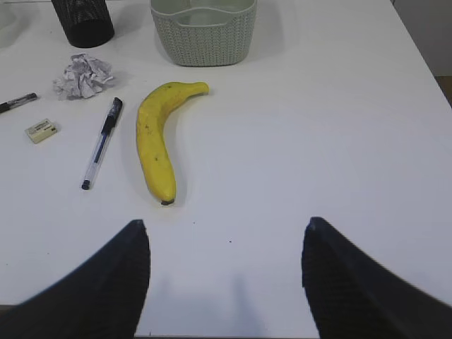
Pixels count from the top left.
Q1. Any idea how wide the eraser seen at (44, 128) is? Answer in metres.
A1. 0.022 m

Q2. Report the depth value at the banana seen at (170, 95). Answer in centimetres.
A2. 45.5 cm

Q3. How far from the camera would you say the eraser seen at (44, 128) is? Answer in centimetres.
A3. 45.0 cm

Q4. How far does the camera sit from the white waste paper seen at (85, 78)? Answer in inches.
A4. 19.2 in

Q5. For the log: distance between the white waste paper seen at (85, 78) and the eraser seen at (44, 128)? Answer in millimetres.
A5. 91 mm

